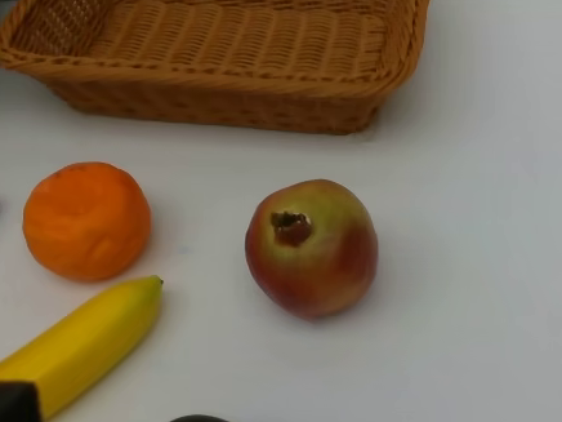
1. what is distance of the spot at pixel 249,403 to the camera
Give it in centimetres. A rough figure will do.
42 cm
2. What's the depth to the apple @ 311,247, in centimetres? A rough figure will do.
40 cm
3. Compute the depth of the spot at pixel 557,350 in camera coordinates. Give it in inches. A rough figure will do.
17 in
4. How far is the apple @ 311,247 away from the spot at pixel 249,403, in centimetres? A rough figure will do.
9 cm
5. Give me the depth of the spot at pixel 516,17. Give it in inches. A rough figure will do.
25 in
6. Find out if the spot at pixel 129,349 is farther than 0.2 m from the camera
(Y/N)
Y
